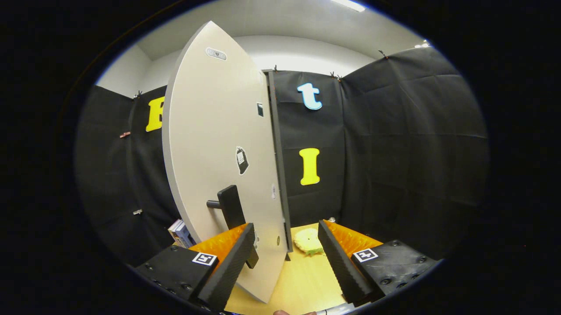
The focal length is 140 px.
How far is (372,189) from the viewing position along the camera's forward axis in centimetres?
86.7

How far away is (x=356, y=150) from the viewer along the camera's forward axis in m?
0.984

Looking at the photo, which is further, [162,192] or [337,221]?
[337,221]

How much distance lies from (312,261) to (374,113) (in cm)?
106.6

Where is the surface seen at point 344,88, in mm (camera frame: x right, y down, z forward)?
(508, -715, 959)

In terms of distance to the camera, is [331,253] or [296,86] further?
[296,86]

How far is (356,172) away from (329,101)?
66.9 cm

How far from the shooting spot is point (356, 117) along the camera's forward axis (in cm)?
92.9

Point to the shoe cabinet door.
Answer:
[218,166]

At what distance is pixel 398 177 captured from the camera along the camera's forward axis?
65.7 centimetres

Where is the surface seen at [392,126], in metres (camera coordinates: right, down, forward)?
(0.653, -0.253, 0.656)

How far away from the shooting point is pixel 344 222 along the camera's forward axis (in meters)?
1.101

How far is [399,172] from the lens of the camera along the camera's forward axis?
64.4 cm

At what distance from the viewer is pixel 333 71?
986 mm

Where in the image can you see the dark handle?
(232, 214)

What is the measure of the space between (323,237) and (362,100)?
3.524 feet

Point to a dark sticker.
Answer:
[241,160]

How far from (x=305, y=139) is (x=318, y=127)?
15.6 cm

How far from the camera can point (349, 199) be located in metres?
1.053
